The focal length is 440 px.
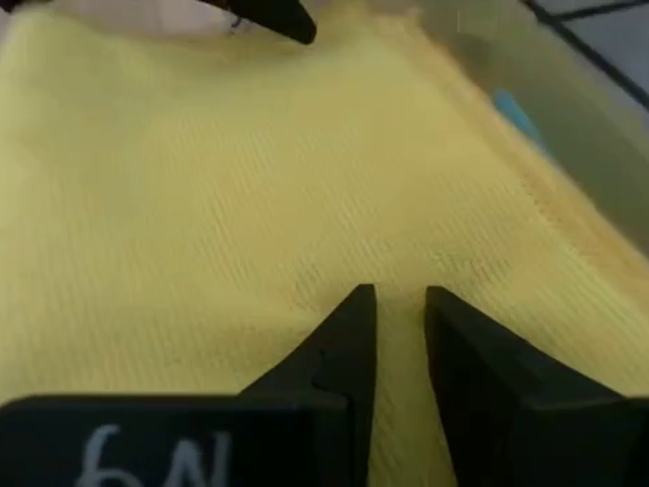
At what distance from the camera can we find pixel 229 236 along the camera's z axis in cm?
13.8

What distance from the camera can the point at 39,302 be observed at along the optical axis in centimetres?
11.7

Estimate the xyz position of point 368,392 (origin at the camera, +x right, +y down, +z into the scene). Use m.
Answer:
(0.009, 0.029, 0.084)

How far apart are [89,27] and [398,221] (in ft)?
0.449

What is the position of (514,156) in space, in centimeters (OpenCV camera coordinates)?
(6.3, -2.9, 14.1)

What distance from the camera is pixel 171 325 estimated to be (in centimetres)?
12.0

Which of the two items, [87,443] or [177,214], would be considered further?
[177,214]

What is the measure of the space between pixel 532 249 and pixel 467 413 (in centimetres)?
6.3

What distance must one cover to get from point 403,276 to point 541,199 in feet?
0.163

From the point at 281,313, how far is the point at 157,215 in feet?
0.170

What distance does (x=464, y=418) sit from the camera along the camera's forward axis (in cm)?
7.9

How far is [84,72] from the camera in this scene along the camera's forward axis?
162 mm

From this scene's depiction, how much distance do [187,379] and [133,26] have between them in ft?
0.457

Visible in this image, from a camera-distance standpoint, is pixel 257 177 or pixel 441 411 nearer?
pixel 441 411

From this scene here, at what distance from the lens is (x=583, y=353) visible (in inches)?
4.07

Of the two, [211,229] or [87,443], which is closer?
[87,443]

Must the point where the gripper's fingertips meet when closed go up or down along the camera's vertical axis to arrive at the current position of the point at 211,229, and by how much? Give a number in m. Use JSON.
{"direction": "up", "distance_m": 0.023}

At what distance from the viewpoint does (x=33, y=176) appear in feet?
0.444

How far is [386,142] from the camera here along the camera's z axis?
156 millimetres

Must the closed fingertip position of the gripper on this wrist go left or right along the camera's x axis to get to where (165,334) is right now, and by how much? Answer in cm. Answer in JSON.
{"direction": "left", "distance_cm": 6.1}

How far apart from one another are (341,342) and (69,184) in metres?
0.105

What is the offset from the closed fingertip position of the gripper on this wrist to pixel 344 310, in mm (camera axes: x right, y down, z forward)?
(-16, -4, -13)

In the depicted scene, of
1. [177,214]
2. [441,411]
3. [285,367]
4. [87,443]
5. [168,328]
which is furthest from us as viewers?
[177,214]

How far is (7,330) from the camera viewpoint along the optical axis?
0.371 feet

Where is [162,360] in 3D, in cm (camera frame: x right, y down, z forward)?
(-4.0, 3.0, 11.4)

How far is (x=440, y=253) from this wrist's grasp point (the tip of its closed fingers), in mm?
29

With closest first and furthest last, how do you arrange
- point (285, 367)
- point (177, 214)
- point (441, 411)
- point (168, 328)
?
point (285, 367) → point (441, 411) → point (168, 328) → point (177, 214)
